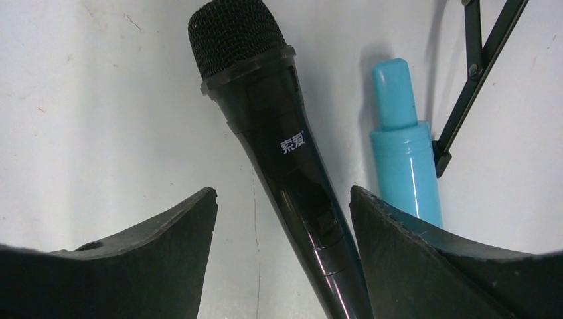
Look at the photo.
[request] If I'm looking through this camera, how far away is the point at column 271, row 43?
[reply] Roughly 12.7 cm.
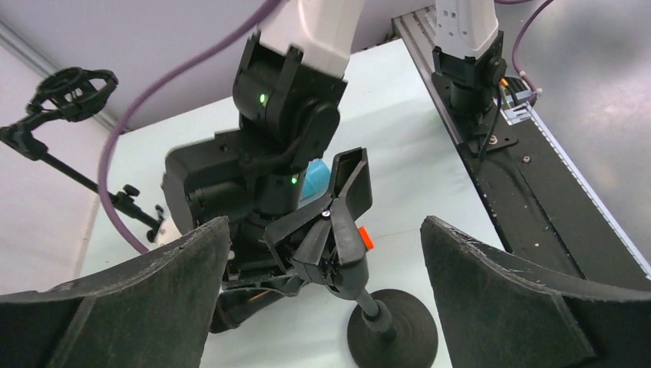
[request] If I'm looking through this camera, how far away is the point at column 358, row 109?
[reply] Roughly 62.3 cm.
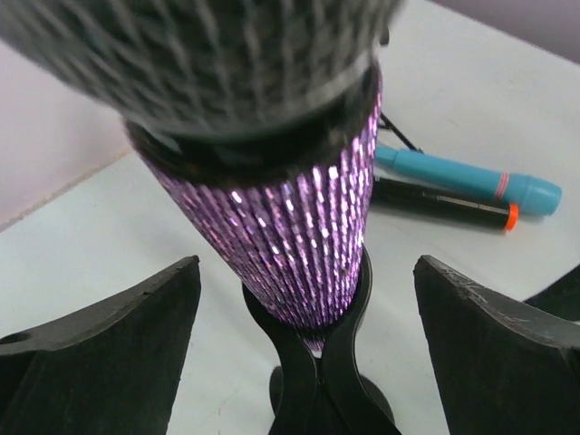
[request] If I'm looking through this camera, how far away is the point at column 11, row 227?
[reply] Roughly 56.0 cm.
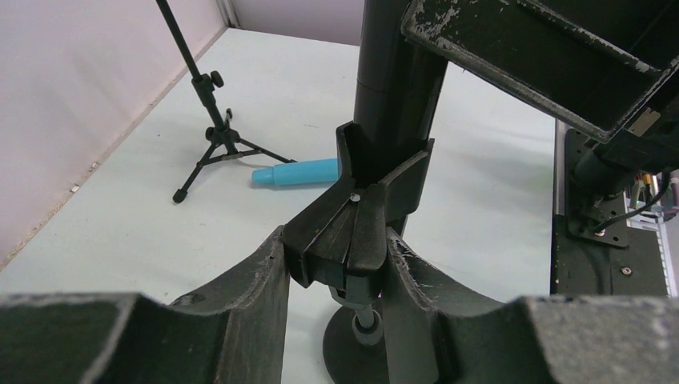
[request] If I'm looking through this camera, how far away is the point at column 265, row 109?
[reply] Roughly 62.8 cm.
